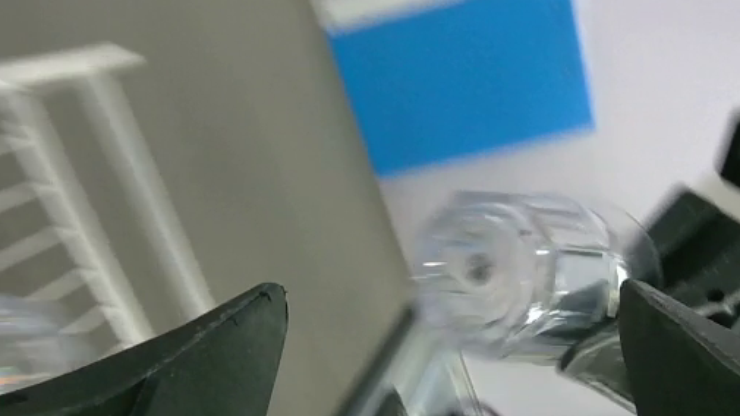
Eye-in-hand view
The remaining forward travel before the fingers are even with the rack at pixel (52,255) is 0.124 meters.
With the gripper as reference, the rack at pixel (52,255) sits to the left.
